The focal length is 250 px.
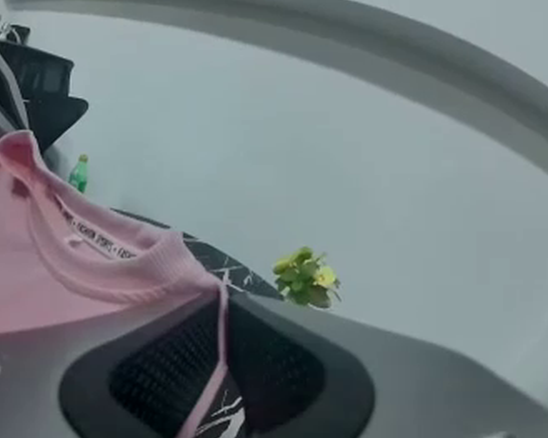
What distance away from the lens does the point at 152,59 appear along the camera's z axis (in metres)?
0.88

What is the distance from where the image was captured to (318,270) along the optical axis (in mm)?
416

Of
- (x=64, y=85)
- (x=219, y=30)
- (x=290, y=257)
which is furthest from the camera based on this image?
(x=219, y=30)

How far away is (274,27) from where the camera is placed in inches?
28.98

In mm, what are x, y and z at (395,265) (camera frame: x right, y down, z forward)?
(381, 152, 783)

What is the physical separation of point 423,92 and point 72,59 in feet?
6.04

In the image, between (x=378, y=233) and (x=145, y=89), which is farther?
(x=145, y=89)

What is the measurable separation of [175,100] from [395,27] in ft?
2.71

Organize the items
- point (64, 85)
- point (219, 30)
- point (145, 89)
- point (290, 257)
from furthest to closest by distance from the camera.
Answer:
1. point (145, 89)
2. point (219, 30)
3. point (64, 85)
4. point (290, 257)

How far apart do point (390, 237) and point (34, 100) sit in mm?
1218

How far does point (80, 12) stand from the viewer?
0.97 m

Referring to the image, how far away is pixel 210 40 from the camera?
2.632 feet

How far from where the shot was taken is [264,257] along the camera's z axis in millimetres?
890

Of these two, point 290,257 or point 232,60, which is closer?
point 290,257

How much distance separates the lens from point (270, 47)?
29.66 inches

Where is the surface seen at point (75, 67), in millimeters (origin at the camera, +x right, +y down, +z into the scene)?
(-1173, -877, 1032)

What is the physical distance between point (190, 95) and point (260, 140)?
0.35 metres

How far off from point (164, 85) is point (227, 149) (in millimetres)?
424

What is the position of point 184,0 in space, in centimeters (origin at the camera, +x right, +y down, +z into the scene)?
(-36.9, -95.3, 79.8)

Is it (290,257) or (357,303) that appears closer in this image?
(290,257)

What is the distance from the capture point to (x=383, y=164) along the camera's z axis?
739 millimetres

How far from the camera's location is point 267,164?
830 mm

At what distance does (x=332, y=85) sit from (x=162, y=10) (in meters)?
0.88
